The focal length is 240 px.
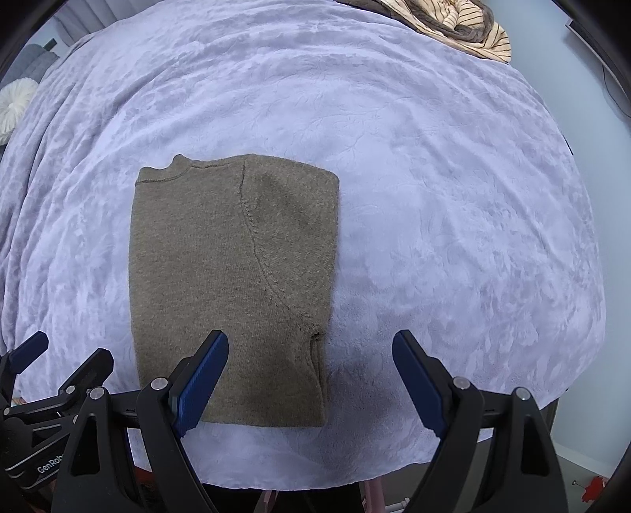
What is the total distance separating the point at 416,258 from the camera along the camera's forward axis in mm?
242

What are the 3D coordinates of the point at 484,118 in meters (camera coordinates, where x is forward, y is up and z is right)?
(0.265, 0.250, 0.289)

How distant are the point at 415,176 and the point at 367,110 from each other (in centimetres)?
12.1

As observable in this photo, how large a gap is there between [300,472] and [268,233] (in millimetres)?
261

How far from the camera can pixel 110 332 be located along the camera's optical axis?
238 mm

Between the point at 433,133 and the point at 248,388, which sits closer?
the point at 248,388

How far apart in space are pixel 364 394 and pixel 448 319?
11.8 cm

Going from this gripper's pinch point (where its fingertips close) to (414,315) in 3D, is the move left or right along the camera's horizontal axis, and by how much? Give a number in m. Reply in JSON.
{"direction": "right", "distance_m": 0.105}

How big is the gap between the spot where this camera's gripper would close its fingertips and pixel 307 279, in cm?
7.6

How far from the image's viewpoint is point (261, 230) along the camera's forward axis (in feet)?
0.72

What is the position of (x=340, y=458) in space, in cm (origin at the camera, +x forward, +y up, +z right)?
(20.3, -20.1, 3.3)

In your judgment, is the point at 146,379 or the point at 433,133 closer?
the point at 146,379

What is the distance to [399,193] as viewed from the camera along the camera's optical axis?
0.26m

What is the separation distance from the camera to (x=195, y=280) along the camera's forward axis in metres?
0.21

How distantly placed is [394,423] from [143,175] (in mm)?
417

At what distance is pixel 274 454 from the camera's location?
0.680ft

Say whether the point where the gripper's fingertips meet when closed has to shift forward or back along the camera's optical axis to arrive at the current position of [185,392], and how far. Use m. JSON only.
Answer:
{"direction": "back", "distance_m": 0.061}

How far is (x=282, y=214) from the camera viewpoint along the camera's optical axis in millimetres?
224

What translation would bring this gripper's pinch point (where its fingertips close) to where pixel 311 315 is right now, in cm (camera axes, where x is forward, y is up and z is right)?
(6.0, 0.1, 0.0)

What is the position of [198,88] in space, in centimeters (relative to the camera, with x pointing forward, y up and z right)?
(28.7, 29.8, -18.2)

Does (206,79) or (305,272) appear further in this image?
(206,79)

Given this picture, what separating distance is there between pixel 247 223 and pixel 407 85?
32.8 cm

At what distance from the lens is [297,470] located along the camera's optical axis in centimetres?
20.3

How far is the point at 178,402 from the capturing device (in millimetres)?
63

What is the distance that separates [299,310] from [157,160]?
303mm
